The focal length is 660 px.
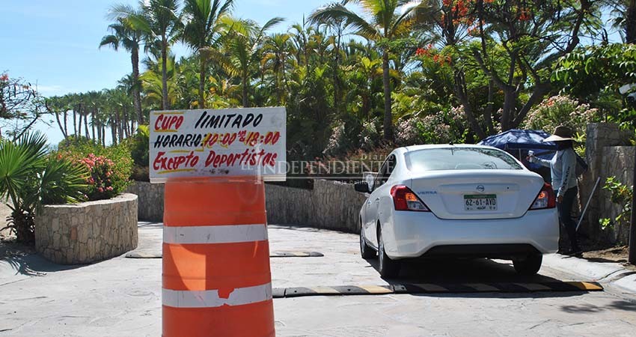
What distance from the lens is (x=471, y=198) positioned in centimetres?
702

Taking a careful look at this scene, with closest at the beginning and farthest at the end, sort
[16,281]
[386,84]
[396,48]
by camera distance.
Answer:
[16,281] → [396,48] → [386,84]

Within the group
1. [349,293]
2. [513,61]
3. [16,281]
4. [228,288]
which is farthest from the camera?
[513,61]

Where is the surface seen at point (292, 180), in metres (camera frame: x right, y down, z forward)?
(-0.93, 0.43, 24.34)

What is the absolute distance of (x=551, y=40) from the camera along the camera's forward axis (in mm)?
13508

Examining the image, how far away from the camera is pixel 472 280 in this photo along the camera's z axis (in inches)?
303

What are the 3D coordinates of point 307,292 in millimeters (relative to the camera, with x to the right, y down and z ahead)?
(-104, 1271, 6754)

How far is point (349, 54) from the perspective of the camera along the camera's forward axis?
135 feet

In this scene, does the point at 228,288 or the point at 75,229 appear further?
the point at 75,229

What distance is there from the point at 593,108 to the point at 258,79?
2209cm

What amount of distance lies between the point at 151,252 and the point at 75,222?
159 cm

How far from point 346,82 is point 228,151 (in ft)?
82.1

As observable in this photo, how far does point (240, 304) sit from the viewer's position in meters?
3.62

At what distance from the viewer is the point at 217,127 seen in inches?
152

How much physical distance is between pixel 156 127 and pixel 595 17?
12.8m

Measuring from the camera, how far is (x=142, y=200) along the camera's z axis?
28.5 metres

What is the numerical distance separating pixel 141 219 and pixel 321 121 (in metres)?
8.85

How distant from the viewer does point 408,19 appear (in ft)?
67.7

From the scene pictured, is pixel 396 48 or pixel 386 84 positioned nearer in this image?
pixel 396 48

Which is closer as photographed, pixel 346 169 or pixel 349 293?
pixel 349 293

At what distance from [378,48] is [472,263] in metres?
13.9

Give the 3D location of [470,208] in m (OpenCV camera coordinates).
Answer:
(1.62, 0.43, 7.00)

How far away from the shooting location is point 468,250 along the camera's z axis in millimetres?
6914
